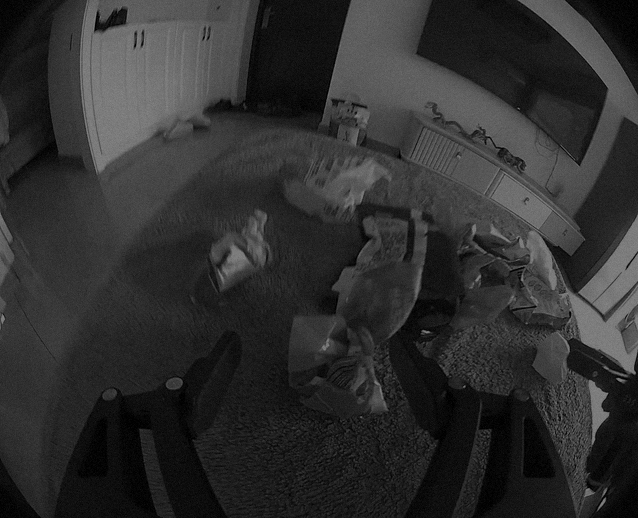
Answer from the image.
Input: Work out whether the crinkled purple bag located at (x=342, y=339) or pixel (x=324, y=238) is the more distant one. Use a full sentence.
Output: Of the crinkled purple bag located at (x=342, y=339) and pixel (x=324, y=238), the more remote from the camera is pixel (x=324, y=238).
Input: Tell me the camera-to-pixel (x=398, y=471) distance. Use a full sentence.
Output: Pixel (x=398, y=471) has a depth from the camera of 4.0 inches.
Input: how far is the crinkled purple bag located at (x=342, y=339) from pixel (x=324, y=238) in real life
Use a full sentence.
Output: In the real scene, pixel (x=324, y=238) and the crinkled purple bag located at (x=342, y=339) are separated by 4.6 inches, point to point.
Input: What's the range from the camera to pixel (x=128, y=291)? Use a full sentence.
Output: The distance from the camera to pixel (x=128, y=291) is 5.6 inches.
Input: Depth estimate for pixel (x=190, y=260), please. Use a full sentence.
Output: The distance between the lens and pixel (x=190, y=260) is 6.8 inches.
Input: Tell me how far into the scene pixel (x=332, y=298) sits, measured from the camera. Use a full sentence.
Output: The camera sees pixel (x=332, y=298) at a depth of 6.9 inches.
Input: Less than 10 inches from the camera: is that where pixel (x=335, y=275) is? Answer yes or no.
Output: yes
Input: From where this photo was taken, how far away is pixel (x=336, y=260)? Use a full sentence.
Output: Pixel (x=336, y=260) sits 7.9 inches from the camera.
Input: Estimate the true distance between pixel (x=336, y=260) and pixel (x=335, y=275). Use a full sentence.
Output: The actual distance between pixel (x=336, y=260) and pixel (x=335, y=275) is close to 0.7 inches.
